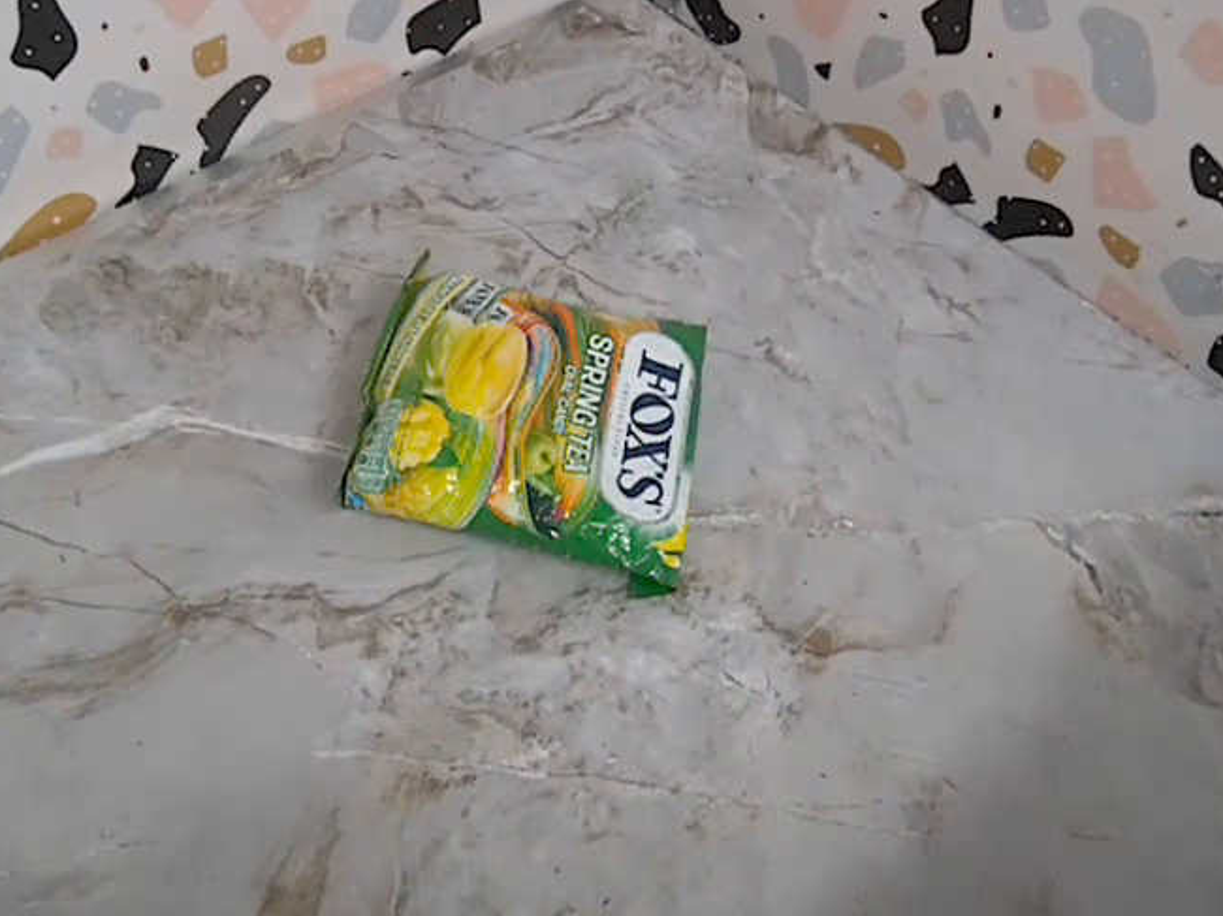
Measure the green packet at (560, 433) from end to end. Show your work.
Physical size ~ 14.0 cm
Edges: (365, 388), (690, 464)
Apparent size = sqrt((690 - 365)**2 + (464 - 388)**2) = 334 px
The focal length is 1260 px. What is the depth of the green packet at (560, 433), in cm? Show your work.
Distance from the camera = focal length * physical size / apparent size = 1260 * 14.0 / 334 = 52.8 cm
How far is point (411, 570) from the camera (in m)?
0.52
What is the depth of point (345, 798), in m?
0.46
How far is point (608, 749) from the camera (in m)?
0.48
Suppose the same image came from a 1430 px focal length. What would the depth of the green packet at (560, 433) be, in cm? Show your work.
Distance from the camera = focal length * physical size / apparent size = 1430 * 14.0 / 334 = 59.9 cm
